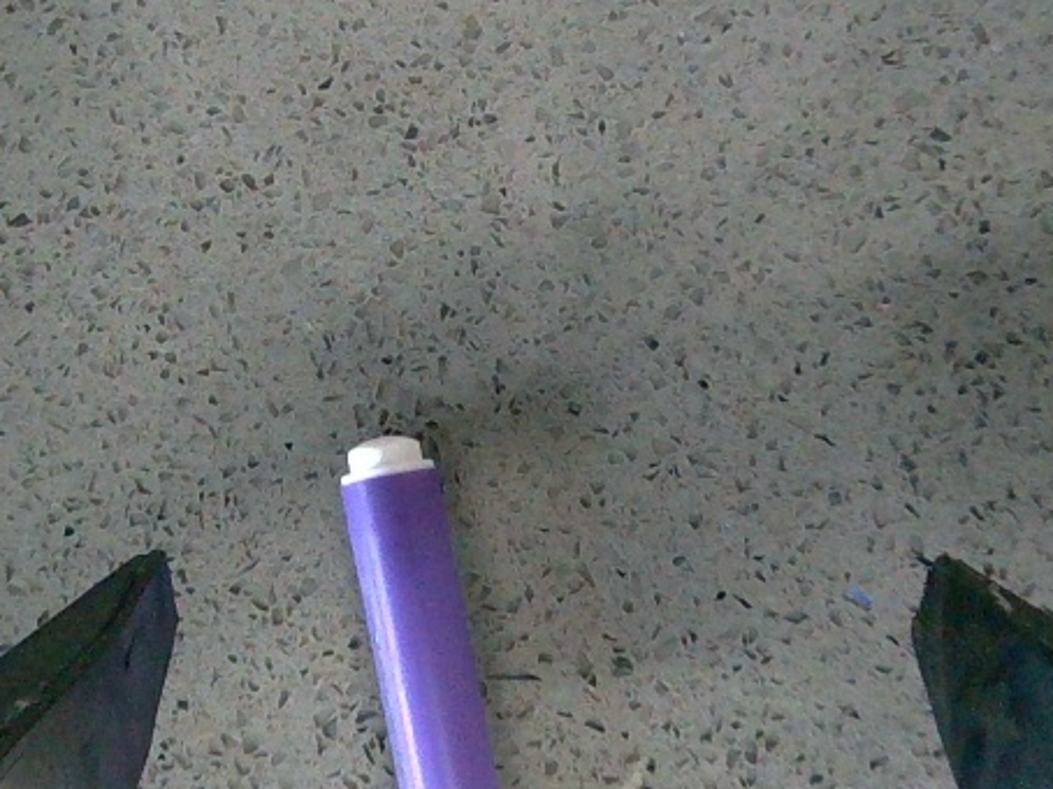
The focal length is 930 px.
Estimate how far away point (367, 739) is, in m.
0.149
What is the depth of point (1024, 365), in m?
0.147
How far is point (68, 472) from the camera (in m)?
0.159
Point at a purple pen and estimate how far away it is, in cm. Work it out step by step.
Position in the image: (390, 488)
Endpoints: (387, 702), (478, 684)
Size in pixels = sqrt((478 - 387)**2 + (702 - 684)**2) = 93 px
Real size ~ 1.4 cm
Distance from the camera = focal length * real size / size in pixels = 930 * 1.4 / 93 = 14.0 cm
